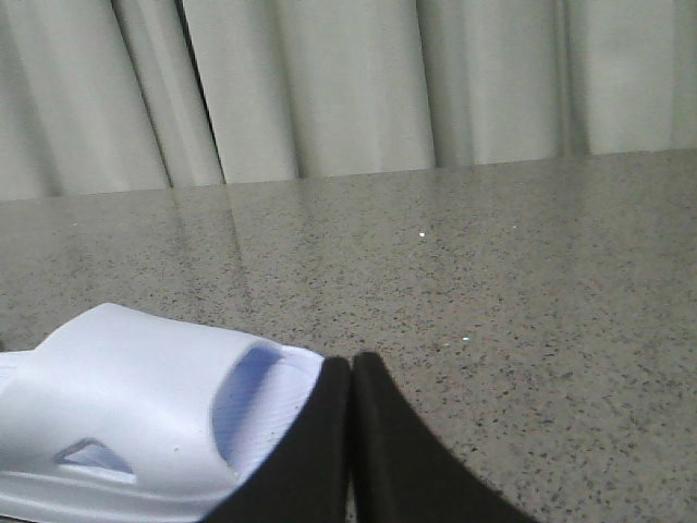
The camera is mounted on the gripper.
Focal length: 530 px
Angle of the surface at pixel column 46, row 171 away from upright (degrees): 3 deg
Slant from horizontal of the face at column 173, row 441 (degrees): 28 deg
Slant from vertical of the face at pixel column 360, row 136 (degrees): 3 deg
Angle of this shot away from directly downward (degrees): 66 deg
